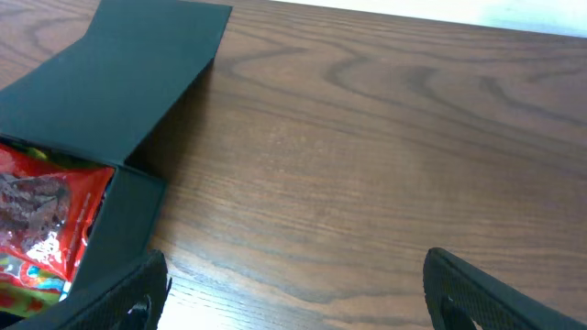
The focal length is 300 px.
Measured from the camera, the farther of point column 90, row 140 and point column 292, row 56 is point column 292, row 56.
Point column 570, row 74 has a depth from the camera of 31 centimetres.
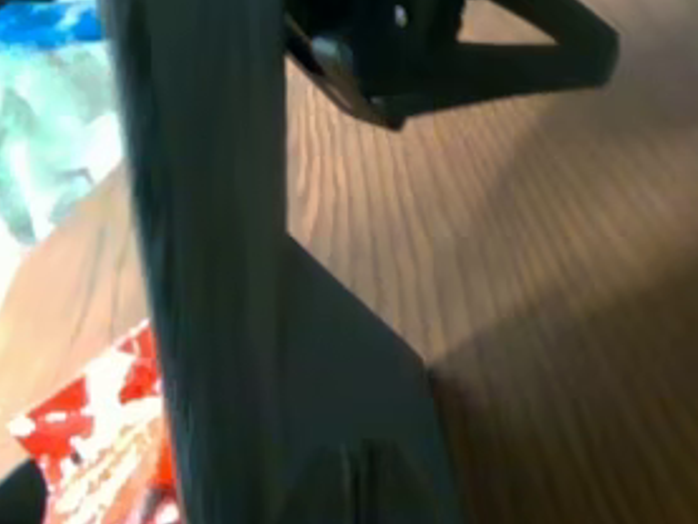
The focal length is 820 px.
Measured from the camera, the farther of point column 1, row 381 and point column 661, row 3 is point column 1, row 381.
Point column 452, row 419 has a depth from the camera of 28 centimetres.
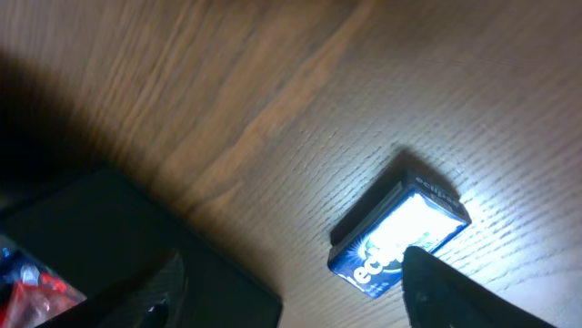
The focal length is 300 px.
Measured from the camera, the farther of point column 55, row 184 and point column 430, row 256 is point column 55, row 184.
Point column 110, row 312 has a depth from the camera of 6 centimetres.
